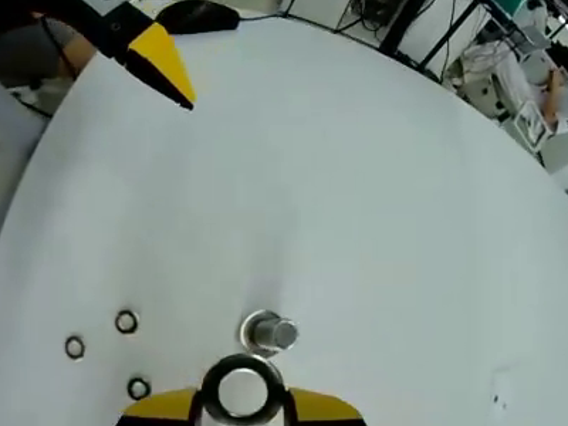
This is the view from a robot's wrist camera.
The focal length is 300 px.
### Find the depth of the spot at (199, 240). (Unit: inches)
9.1

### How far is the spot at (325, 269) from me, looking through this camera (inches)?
10.0

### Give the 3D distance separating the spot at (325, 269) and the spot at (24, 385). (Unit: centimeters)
27.7

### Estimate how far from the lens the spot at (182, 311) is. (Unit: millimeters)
207

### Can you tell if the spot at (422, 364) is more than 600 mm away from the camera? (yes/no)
no

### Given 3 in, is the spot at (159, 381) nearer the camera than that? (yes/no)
no

